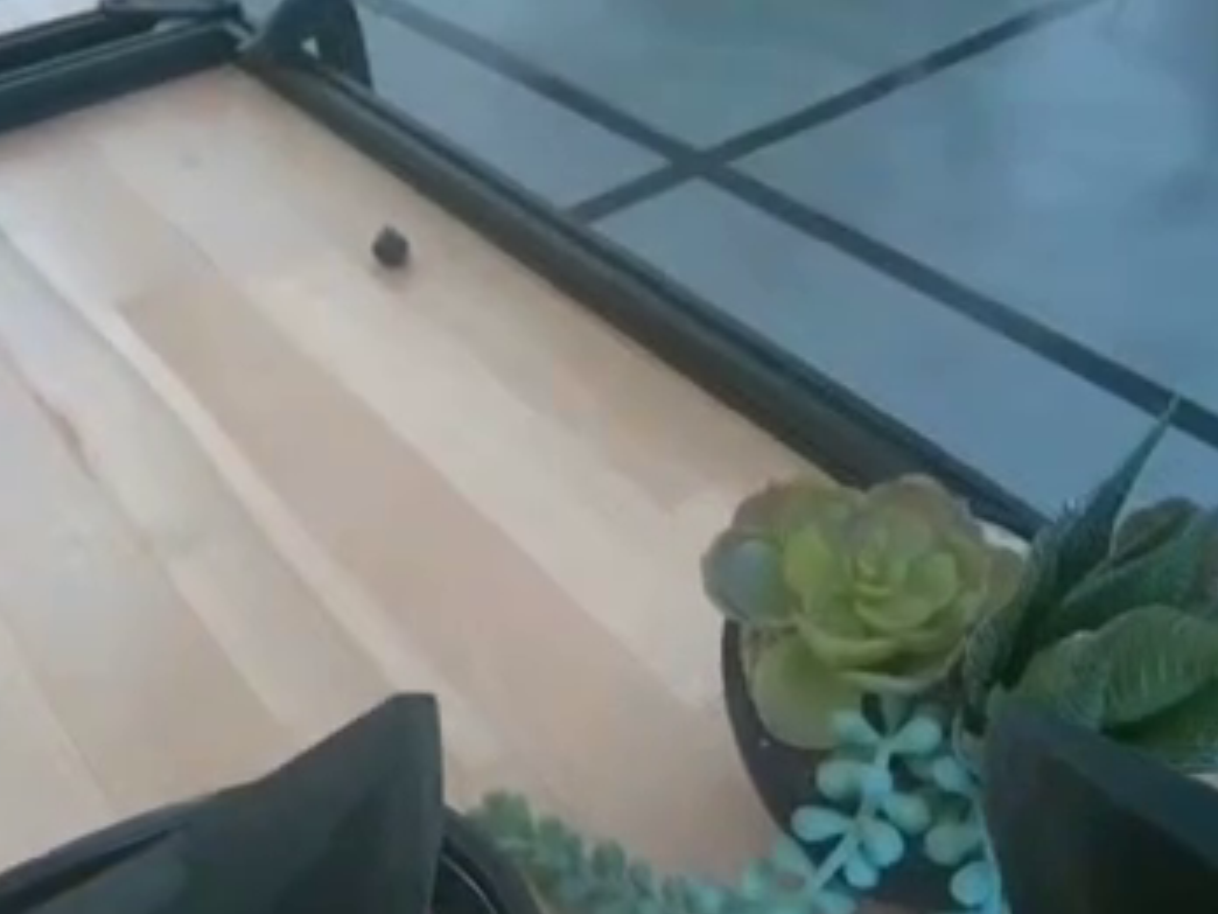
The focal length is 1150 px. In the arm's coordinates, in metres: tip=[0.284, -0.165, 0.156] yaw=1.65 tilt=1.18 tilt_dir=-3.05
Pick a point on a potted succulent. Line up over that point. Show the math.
Potted succulent: pixel (908, 625)
Where the gripper would land: below the picture
Offset right in the picture ≈ 0.049 m
Offset up in the picture ≈ 0.102 m
Picture right, in the arm's axes = (cos(yaw), sin(yaw)) = (cos(1.65), sin(1.65)) = (-0.079, 0.997)
Picture up, in the arm's axes = (-sin(yaw), cos(yaw)) = (-0.997, -0.079)
Move = offset right × picture right + offset up × picture up = 0.049 × (-0.079, 0.997) + 0.102 × (-0.997, -0.079) = (-0.106, 0.041) m
Goal = tip + move = (0.284, -0.165) + (-0.106, 0.041) = (0.178, -0.124) m
Distance to move = √((-0.106)² + 0.041²) = 0.114 m
Lined up before the move (within 0.02 m)? 0.114 ≥ 0.02, so no
